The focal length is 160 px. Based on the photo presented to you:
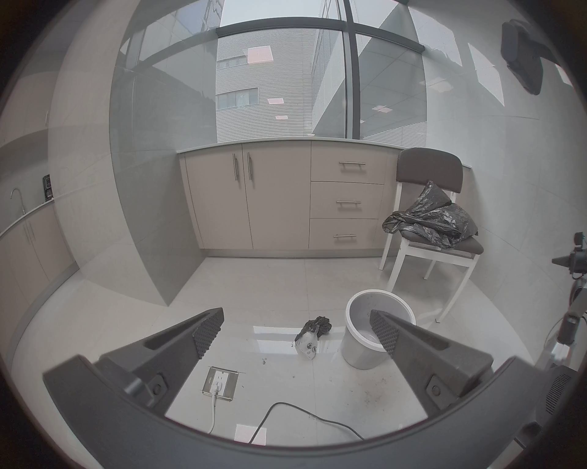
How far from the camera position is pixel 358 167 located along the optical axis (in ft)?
2.67

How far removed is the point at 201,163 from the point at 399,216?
1077 mm

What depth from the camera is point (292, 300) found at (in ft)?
2.63

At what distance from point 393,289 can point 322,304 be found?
1.519ft

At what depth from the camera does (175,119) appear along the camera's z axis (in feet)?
2.18

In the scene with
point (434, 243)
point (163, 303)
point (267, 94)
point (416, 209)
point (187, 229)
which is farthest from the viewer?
point (267, 94)

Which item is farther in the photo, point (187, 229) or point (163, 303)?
point (187, 229)

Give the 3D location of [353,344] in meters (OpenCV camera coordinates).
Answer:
(0.190, 0.353, 0.423)

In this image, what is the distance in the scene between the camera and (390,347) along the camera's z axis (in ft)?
0.22

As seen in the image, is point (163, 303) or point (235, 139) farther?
point (235, 139)

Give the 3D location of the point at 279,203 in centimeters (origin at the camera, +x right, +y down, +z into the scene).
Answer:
(-8.2, -18.0, 91.8)

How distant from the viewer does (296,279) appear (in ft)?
3.12

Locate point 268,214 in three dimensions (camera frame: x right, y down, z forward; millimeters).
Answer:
(-152, -119, 949)

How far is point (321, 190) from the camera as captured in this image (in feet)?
2.88

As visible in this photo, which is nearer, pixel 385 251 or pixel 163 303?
pixel 163 303

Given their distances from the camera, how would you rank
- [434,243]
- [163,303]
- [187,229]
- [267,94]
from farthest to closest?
[267,94] > [187,229] > [163,303] > [434,243]

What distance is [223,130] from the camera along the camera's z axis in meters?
1.18

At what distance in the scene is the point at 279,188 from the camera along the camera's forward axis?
0.88m

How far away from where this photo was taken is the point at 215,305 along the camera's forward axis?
2.498ft

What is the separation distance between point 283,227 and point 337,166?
481 millimetres

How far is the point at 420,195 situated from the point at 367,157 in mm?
358

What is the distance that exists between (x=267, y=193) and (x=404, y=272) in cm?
106.0

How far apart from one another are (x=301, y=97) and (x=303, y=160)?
0.76 meters
